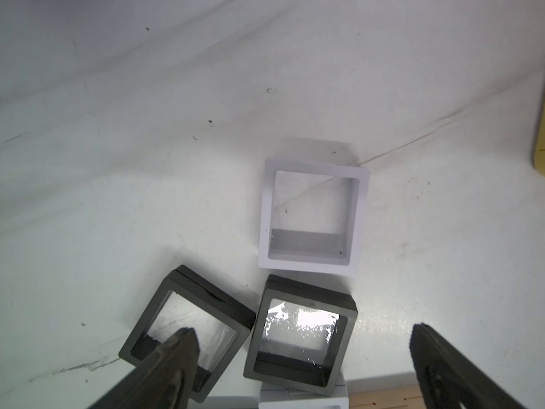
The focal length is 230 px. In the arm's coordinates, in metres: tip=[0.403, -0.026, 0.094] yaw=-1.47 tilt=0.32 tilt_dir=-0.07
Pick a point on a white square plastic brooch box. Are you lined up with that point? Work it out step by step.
White square plastic brooch box: at (300, 250)
Where the gripper would land: (291, 267)
Offset right in the picture ≈ 0.008 m
Offset up in the picture ≈ 0.007 m
Picture right, in the arm's axes = (cos(yaw), sin(yaw)) = (cos(-1.47), sin(-1.47)) = (0.101, -0.995)
Picture up, in the arm's axes = (-sin(yaw), cos(yaw)) = (0.995, 0.101)
Move = offset right × picture right + offset up × picture up = 0.008 × (0.101, -0.995) + 0.007 × (0.995, 0.101) = (0.008, -0.007) m
New position = tip + move = (0.403, -0.026) + (0.008, -0.007) = (0.411, -0.033) m
Distance to move = √(0.008² + (-0.007)²) = 0.011 m
Lined up (within 0.02 m)? 0.011 < 0.02, so yes
